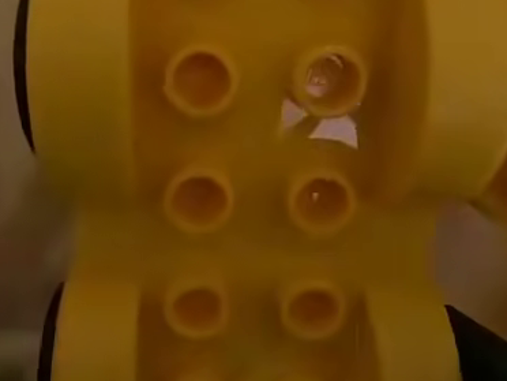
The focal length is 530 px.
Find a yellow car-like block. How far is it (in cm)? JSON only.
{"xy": [260, 144], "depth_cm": 7.0}
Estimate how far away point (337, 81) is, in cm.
6.7
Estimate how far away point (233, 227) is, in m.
0.07
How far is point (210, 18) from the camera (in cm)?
6.6
